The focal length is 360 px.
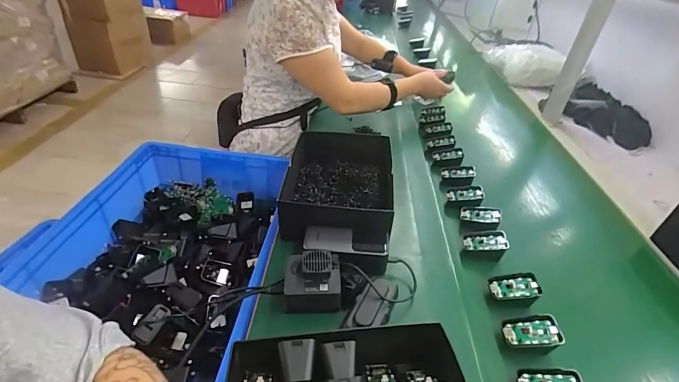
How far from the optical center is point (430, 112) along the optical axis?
41.02 inches

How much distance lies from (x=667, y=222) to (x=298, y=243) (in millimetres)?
670

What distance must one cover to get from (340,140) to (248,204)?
323mm

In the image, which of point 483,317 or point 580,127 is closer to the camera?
point 483,317

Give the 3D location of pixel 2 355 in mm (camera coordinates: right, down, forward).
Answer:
(-190, 93, 202)

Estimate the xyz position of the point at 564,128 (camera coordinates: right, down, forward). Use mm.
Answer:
(701, -194, 1118)

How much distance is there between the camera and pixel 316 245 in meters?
0.552

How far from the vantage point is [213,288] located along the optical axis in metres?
0.691

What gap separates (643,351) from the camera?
1154mm

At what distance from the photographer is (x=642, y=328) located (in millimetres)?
1159

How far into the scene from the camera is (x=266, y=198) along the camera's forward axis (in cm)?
98.0

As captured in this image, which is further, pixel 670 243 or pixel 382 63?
pixel 382 63

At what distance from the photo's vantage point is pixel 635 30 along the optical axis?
1.221 m

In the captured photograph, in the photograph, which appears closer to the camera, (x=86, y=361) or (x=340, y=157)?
(x=86, y=361)

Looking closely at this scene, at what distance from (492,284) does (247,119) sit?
0.780 m

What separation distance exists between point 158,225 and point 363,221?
0.496m

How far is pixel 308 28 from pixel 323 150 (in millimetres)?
301

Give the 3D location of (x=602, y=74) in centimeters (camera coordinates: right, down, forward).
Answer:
(98.2, -43.3, 133.8)

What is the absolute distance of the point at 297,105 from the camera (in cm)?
102.4

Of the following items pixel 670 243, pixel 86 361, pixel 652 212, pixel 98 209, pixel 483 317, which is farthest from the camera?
pixel 652 212

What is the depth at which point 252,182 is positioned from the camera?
950mm

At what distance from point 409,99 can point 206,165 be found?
64.9cm

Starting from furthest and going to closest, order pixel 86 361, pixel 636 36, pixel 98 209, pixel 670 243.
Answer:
pixel 636 36, pixel 98 209, pixel 670 243, pixel 86 361
